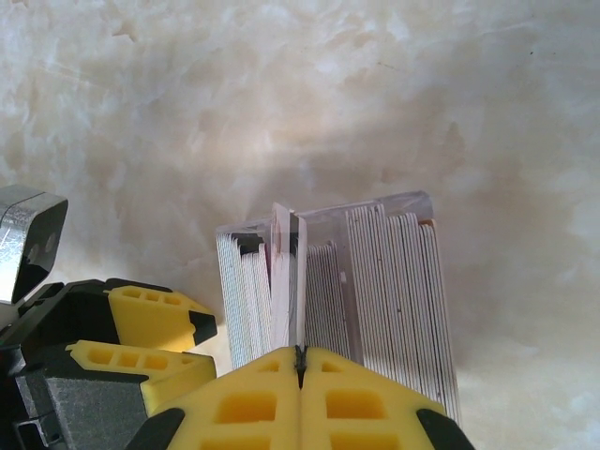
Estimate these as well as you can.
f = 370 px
> Which one is more distant from the lens: the point at column 154, row 115 or the point at column 301, row 307?
[1] the point at column 154, row 115 [2] the point at column 301, row 307
1
> From this vantage point, how far off is the point at column 255, row 157?
[1] 12.4cm [2] 21.5cm [3] 37.3cm
2
> Depth reading at the point at column 348, row 350?
[1] 25.1cm [2] 11.9cm [3] 5.7cm
2
> how far away is the point at column 358, row 292 from the camera in this shot
[1] 10.1cm [2] 20.9cm [3] 4.8cm [4] 2.3cm
1
> Which is further into the scene, the point at column 210, row 120 or the point at column 97, row 35?
[1] the point at column 210, row 120 [2] the point at column 97, row 35
2
